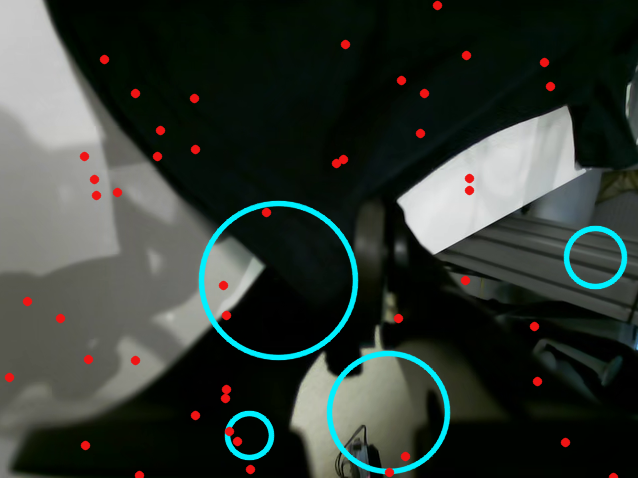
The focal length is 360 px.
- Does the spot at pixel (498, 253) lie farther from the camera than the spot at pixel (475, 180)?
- Yes
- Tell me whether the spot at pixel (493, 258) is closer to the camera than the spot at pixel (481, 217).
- No
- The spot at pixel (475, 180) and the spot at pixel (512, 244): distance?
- 12.8 cm
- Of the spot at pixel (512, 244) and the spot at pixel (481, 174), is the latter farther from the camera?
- No
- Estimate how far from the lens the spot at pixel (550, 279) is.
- 35.9 cm
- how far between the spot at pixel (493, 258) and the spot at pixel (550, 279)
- 6.5 cm
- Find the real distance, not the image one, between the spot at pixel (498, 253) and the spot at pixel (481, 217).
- 9.3 cm
